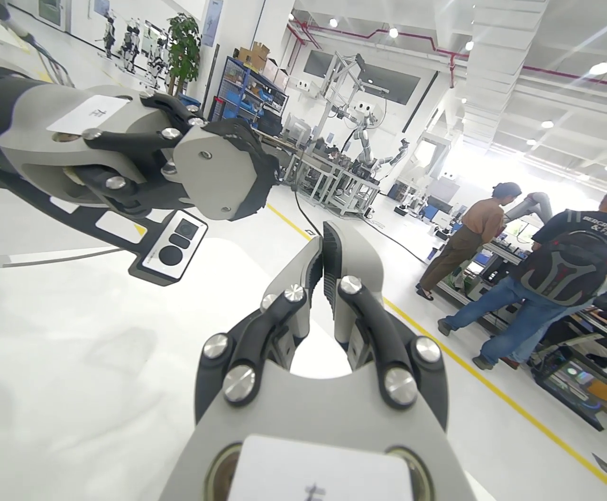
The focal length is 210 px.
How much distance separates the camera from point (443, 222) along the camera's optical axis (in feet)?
17.510

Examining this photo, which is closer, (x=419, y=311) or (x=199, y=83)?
(x=419, y=311)

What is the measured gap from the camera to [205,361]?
6.2 cm

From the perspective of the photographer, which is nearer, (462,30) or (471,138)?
(462,30)

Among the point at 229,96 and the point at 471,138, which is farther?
the point at 471,138

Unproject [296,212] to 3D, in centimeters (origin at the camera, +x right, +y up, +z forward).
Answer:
(-37.7, 33.0, 319.5)

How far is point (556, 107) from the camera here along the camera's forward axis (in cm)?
377.4

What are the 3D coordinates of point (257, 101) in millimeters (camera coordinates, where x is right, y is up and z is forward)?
(-1338, 2751, 4372)

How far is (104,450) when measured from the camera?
19.4cm

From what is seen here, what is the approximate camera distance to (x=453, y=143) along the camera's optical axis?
544.3 centimetres

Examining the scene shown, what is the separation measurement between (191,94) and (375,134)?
13.616 ft

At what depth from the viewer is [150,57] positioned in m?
4.587

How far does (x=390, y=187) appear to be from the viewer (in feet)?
19.439

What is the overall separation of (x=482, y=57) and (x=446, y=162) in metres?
2.483

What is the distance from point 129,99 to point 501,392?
2501 millimetres

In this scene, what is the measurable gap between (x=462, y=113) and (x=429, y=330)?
546.9 cm

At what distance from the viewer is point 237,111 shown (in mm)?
4285
